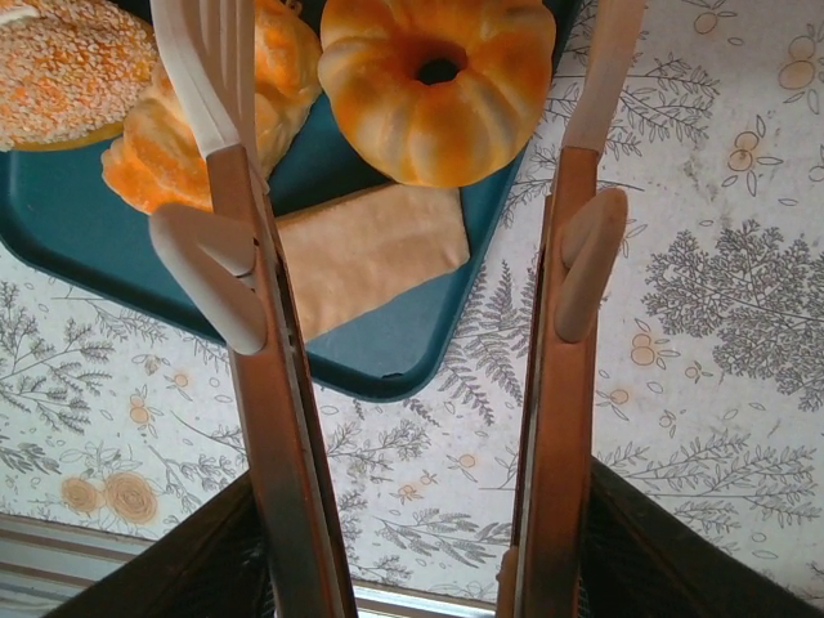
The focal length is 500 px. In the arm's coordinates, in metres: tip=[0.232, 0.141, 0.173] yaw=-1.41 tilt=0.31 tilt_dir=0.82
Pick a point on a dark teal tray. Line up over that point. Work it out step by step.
Dark teal tray: pixel (65, 224)
Going straight down, the gripper lands at: (483, 304)
Offset right in the image ≈ -0.235 m
Offset up in the image ≈ 0.044 m
Image right, in the arm's axes = (cos(yaw), sin(yaw)) = (cos(-1.41), sin(-1.41)) = (0.160, -0.987)
Image up, in the arm's axes = (-sin(yaw), cos(yaw)) = (0.987, 0.160)
Move = offset right × image right + offset up × image up = -0.235 × (0.160, -0.987) + 0.044 × (0.987, 0.160) = (0.006, 0.239) m
Goal = tip + move = (0.232, 0.141) + (0.006, 0.239) = (0.238, 0.380) m
Length of the move = √(0.006² + 0.239²) = 0.239 m
Lined up to begin with (within 0.02 m)? 0.239 ≥ 0.02, so no
